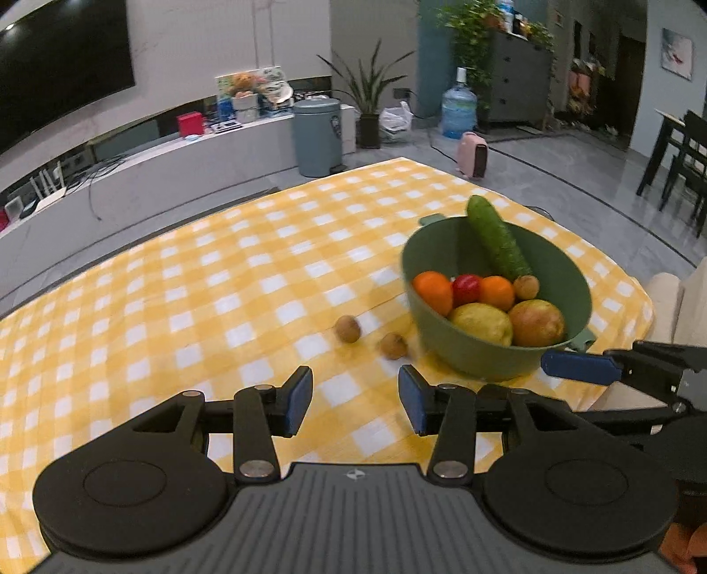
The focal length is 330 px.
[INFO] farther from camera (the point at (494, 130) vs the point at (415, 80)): point at (494, 130)
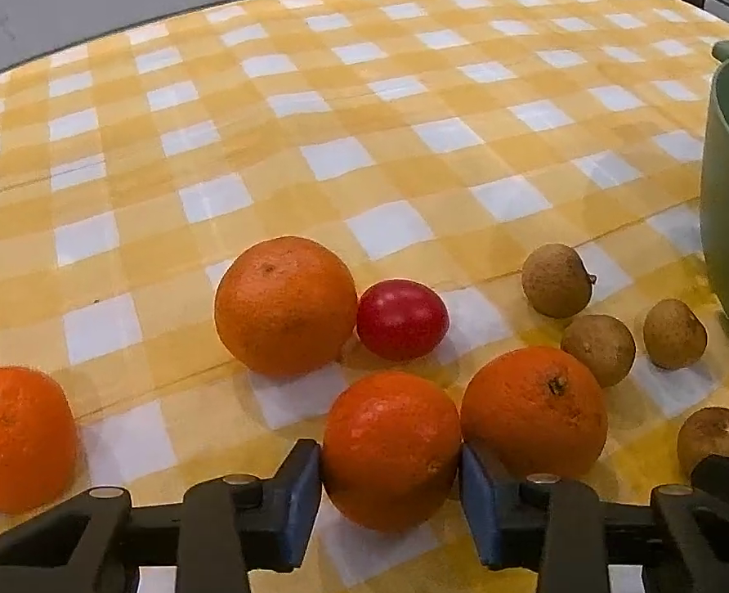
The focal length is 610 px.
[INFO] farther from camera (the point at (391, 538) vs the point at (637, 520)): point at (391, 538)
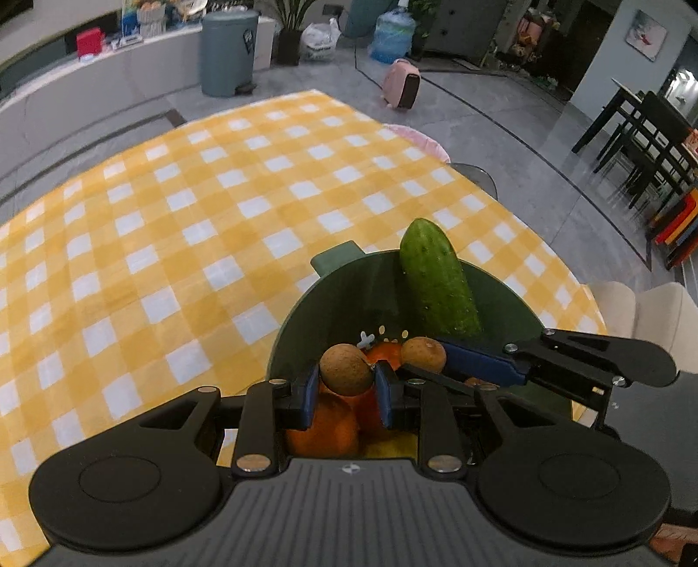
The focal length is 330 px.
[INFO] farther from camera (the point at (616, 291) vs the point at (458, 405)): point at (616, 291)
